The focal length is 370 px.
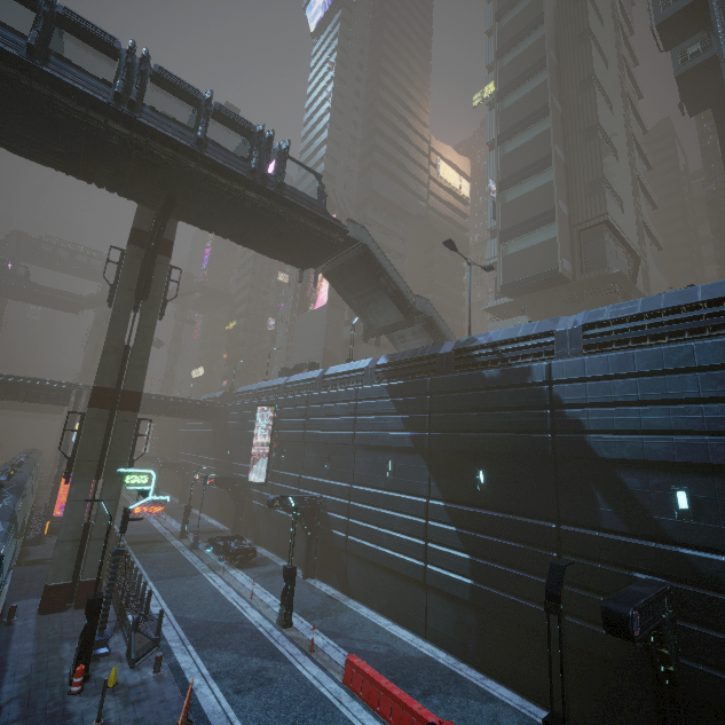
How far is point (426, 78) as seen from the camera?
219 ft

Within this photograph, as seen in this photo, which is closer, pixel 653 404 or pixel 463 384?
pixel 653 404

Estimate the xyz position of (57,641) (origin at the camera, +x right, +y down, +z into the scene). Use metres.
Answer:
(-11.79, 10.80, 14.09)

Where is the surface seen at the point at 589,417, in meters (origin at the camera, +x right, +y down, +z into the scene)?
(7.99, 1.94, 12.96)

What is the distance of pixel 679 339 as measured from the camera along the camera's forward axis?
11.9m

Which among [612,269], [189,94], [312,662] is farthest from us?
[612,269]

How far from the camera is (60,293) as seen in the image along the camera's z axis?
61274mm

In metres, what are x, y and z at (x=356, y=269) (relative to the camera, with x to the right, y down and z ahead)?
(-0.41, -6.35, 25.09)

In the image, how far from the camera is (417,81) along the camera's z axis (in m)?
64.7

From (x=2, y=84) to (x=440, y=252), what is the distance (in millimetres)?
59277

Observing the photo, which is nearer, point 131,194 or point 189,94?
point 189,94

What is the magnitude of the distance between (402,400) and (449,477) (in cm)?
485

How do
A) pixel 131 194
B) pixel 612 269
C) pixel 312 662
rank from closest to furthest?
pixel 312 662 < pixel 131 194 < pixel 612 269

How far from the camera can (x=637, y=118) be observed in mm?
49087

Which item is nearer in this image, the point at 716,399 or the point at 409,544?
the point at 716,399

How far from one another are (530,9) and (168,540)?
6449 centimetres

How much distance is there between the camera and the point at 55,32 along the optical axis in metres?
16.0

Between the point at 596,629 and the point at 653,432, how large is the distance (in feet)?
21.3

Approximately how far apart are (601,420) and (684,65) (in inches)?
1558

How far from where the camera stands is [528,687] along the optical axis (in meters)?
12.9

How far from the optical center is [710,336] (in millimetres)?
11380

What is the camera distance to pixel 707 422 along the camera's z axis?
10606 mm

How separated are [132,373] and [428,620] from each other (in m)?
19.0
